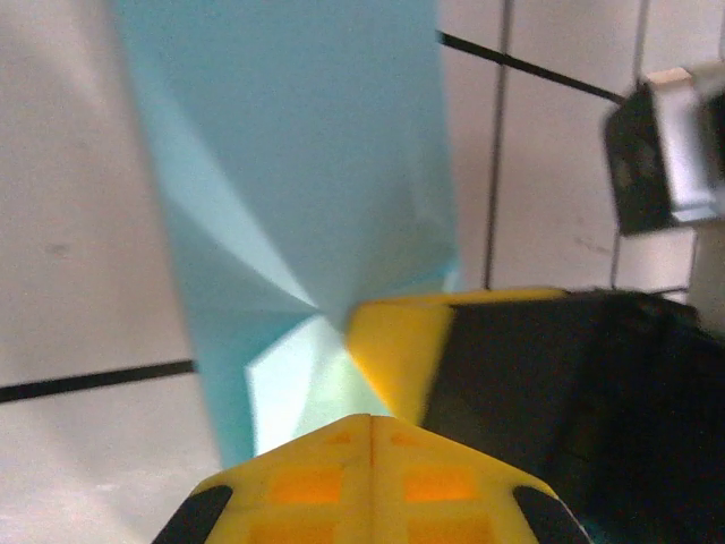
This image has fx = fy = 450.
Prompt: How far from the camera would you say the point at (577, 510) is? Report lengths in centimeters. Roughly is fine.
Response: Its depth is about 11 cm.

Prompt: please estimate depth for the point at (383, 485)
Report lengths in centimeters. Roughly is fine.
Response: Roughly 6 cm from the viewpoint.

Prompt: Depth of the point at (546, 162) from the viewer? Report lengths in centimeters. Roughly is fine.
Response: It's about 19 cm away.

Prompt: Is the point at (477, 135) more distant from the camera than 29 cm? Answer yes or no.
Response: no

